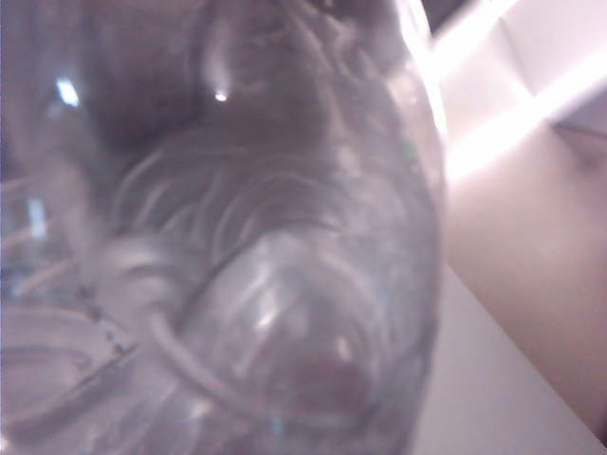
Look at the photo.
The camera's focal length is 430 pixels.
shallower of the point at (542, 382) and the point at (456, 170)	The point at (542, 382).
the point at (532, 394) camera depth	0.35 m.
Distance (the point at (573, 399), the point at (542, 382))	1.94 m.
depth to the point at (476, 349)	0.33 m.
